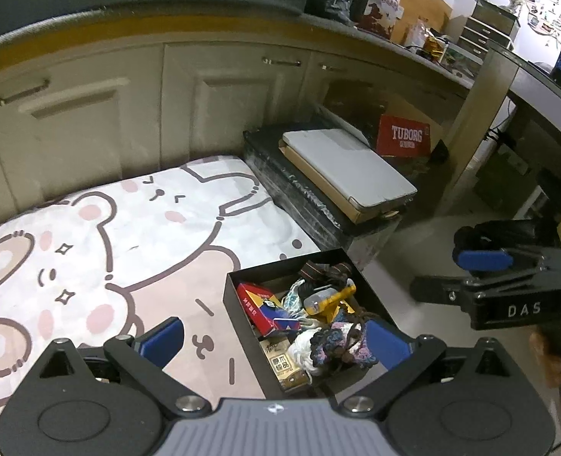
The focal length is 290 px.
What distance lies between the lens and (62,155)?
42.6 cm

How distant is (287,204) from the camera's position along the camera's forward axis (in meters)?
0.573

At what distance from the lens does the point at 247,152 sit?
2.169 ft

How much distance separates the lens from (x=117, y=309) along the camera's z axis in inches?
13.77

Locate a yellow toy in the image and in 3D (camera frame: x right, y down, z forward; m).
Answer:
(331,300), at (0.069, 0.097, 0.370)

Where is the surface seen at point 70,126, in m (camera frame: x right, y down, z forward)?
(-0.390, -0.201, 0.403)

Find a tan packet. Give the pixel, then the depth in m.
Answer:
(284,366), 0.328 m

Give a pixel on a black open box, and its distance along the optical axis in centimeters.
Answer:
(234,304), 35.5 centimeters

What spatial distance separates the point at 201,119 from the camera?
22.91 inches

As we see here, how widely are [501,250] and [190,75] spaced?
1.895ft

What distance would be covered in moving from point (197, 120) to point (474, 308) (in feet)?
1.988

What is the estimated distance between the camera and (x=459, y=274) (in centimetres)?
85.5

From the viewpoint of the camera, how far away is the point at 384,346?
0.114m

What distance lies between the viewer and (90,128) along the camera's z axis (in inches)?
17.07

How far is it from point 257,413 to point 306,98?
0.762 meters

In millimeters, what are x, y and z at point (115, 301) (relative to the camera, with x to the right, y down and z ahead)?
(-243, 104, 358)

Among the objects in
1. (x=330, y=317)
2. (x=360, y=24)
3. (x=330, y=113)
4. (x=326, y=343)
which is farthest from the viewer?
(x=360, y=24)

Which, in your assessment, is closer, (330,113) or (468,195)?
(330,113)

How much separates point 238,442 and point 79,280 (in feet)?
1.459

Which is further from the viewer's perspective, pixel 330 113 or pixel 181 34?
pixel 330 113

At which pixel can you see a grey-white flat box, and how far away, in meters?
(349, 165), 0.544 meters

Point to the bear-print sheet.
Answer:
(85, 250)

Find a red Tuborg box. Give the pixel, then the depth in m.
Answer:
[406, 137], 0.707 m
